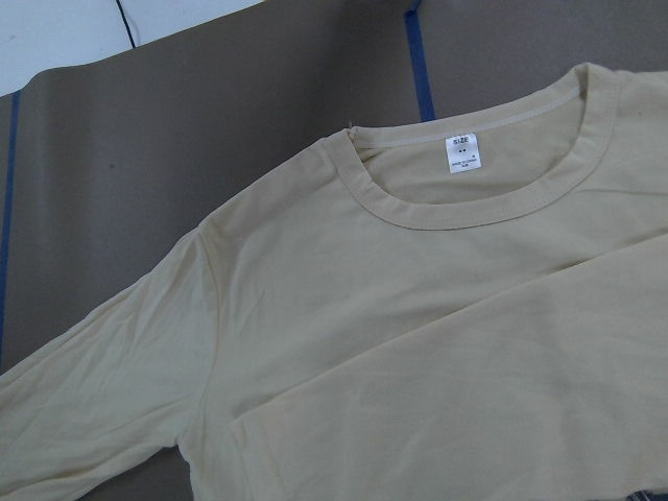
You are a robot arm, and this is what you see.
Operator: 0.2 metres: is the spot at (26, 295) farther than that from the camera?
Robot: yep
Operator: Depth reading at the spot at (252, 230) in meters?
Robot: 0.368 metres
Operator: Which sits in front relative to the camera, the spot at (133, 290) or the spot at (443, 350)?
Robot: the spot at (443, 350)
Operator: What distance separates the spot at (196, 103) from the camera in meters?
Robot: 0.413 metres
